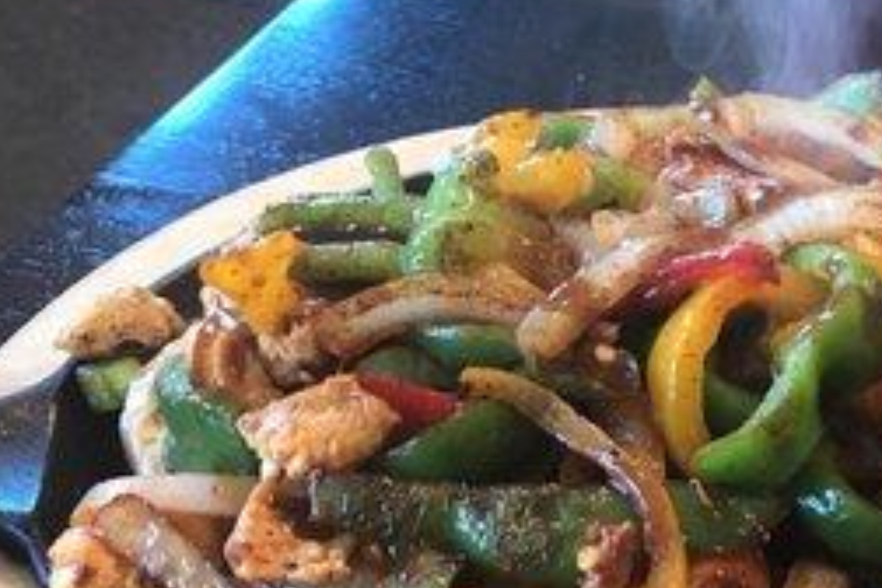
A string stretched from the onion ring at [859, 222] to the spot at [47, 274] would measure 21.2 centimeters.
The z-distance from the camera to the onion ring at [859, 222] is 53.7 centimeters.
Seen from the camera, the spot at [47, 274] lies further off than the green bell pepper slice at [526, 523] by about 13.8 centimeters.
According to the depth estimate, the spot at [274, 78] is 73.3 centimeters from the camera.
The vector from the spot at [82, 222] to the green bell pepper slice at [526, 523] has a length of 21.1 centimeters.
